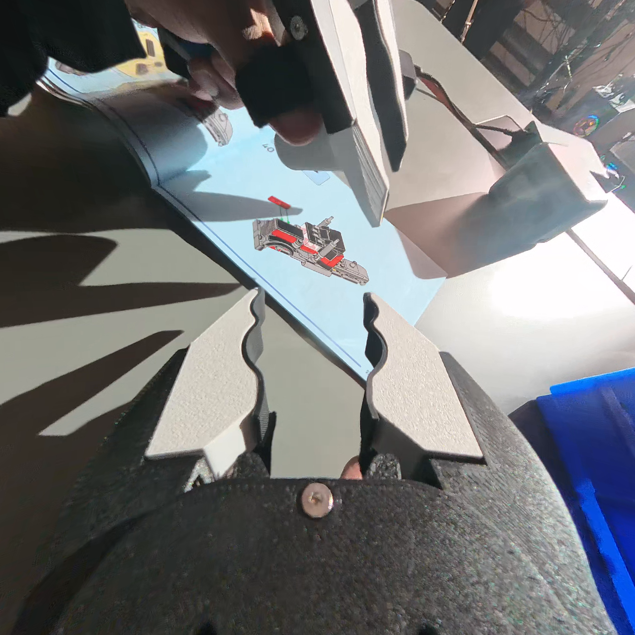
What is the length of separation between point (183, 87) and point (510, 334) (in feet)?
1.006

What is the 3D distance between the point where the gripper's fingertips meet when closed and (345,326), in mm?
40

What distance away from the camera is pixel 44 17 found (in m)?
0.112

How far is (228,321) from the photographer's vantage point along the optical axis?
10.6cm

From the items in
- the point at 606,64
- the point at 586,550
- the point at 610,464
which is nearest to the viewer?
the point at 610,464

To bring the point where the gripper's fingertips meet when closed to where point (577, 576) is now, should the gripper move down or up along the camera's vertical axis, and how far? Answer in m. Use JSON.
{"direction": "down", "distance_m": 0.059}

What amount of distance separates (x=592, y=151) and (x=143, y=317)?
0.541 meters

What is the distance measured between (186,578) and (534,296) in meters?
0.311

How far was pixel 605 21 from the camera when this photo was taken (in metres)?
1.692

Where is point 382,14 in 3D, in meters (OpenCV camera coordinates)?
(0.034, -0.156, 0.137)

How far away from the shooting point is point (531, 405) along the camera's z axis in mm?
201

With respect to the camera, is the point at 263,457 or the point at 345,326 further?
the point at 345,326

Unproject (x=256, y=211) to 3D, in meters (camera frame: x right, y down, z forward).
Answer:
(-0.045, -0.077, 0.194)

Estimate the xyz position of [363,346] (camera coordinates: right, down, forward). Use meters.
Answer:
(0.031, 0.019, 0.179)

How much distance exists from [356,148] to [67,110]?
0.676 feet

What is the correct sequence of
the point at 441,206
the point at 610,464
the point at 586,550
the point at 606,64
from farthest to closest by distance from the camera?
the point at 606,64 → the point at 441,206 → the point at 586,550 → the point at 610,464

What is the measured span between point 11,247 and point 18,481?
11.7cm

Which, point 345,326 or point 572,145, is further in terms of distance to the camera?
point 572,145

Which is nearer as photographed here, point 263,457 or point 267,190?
point 263,457

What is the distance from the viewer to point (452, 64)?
393 mm

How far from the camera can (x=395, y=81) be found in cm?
15.7

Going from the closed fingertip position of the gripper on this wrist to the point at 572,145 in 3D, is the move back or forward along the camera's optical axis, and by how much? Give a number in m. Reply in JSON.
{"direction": "forward", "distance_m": 0.184}

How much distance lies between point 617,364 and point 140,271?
15.66 inches

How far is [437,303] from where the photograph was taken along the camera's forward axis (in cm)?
21.3

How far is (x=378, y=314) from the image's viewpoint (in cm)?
11.3

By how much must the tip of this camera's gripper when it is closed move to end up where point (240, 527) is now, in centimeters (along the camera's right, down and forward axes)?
(-1.2, 5.2, -10.6)

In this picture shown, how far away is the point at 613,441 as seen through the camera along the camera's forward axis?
0.484 ft
